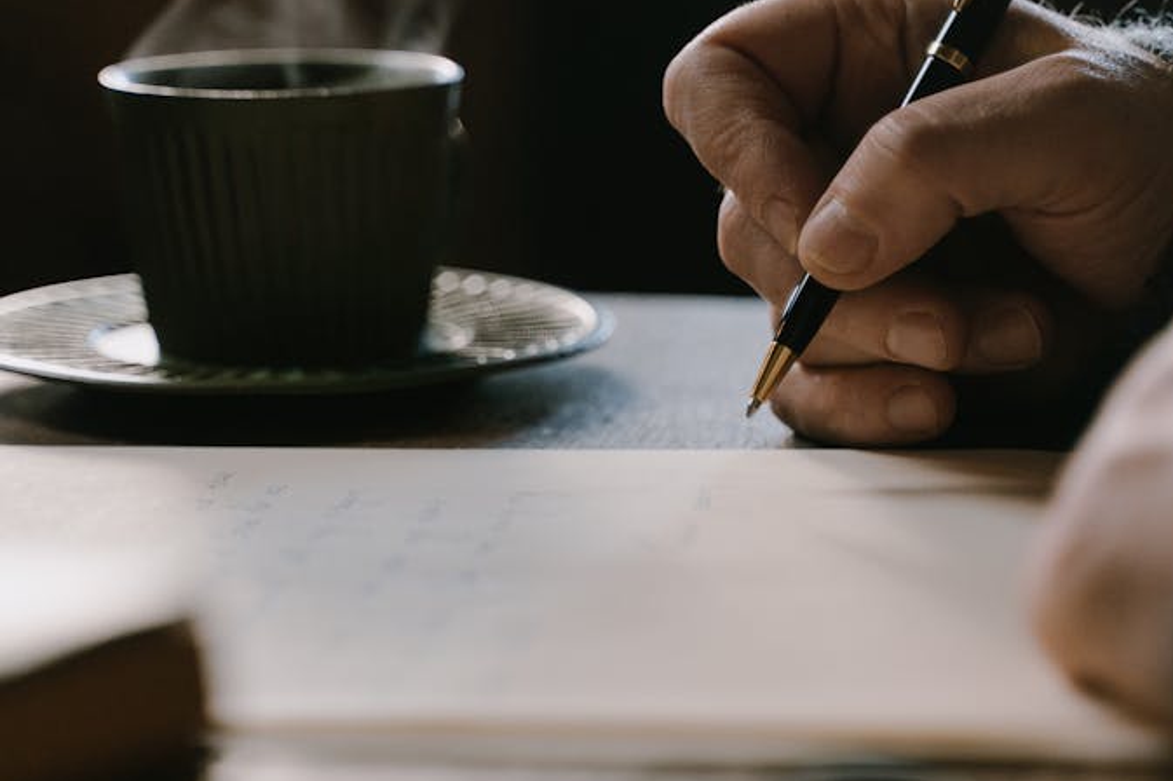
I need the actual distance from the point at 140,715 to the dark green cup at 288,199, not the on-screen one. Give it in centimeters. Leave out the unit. 24.5
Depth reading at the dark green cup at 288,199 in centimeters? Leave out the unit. 64.8
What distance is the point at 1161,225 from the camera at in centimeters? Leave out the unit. 64.2
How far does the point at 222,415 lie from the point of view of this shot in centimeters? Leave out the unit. 64.8
